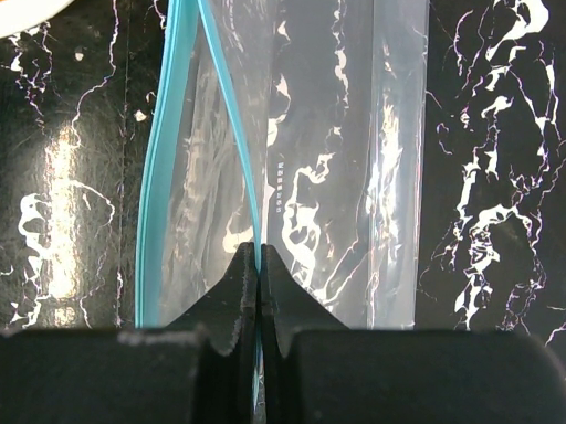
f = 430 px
> What's the depth to the surface at 33,61? Tell me briefly.
Estimated at 24.5 cm.
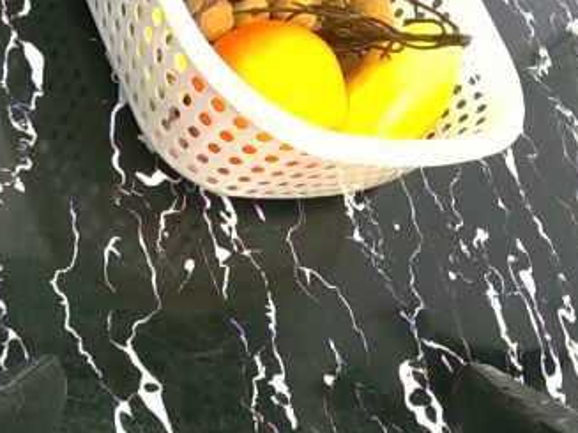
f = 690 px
> What's the depth to the surface at 319,92? Tell me briefly.
Estimated at 32.5 cm.
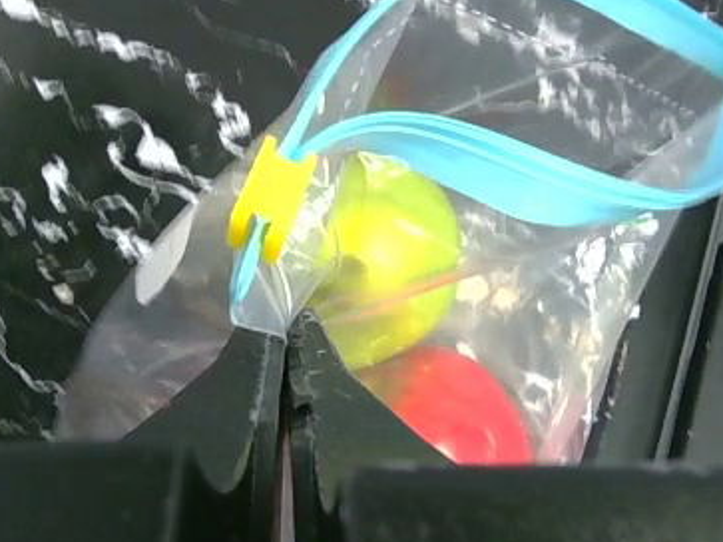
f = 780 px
> What's the depth to the surface at 247,395? Tell me briefly.
Estimated at 9.7 cm.
